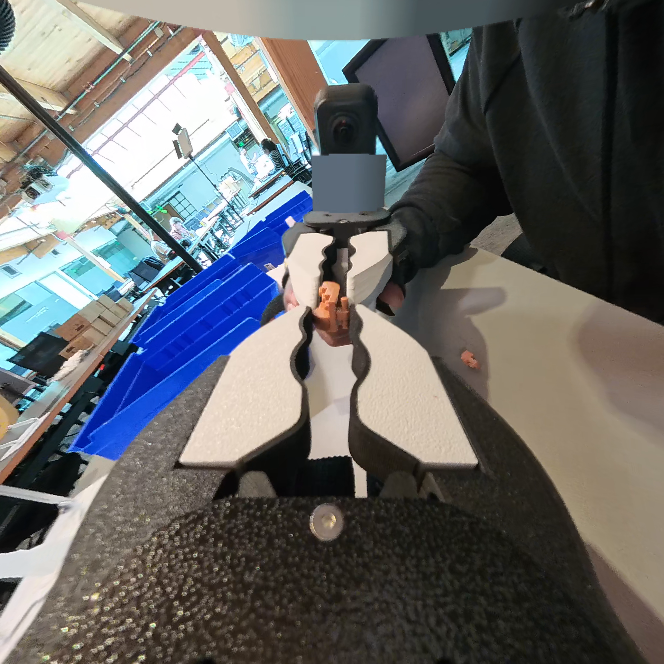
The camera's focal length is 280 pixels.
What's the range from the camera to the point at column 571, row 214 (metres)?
Around 0.226m.
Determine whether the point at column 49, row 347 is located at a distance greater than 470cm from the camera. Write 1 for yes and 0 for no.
0
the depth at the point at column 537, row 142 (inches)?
The camera is 9.2in from the point at column 537, row 142.
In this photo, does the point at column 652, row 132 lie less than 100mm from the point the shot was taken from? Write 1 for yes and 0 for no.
0
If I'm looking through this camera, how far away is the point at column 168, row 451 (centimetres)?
Maybe 6.4cm.
